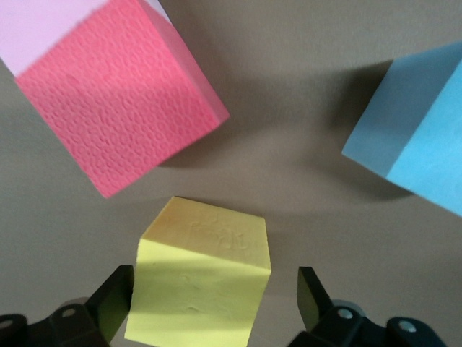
In the camera image, the light blue block at column 406, row 136 is present on which side of the yellow block at column 203, row 271: left or right?
[1] right
[2] left
[1] right
If the picture were reflected across its vertical centre line, is the light blue block at column 406, row 136 then to the right or left of the yellow block at column 203, row 271?
[1] right
[2] left
[2] left
If you crop this photo a little at a time from the top edge, which of the yellow block at column 203, row 271 or the light blue block at column 406, row 136 gets cut off first?
[1] the light blue block
[2] the yellow block
[1] the light blue block
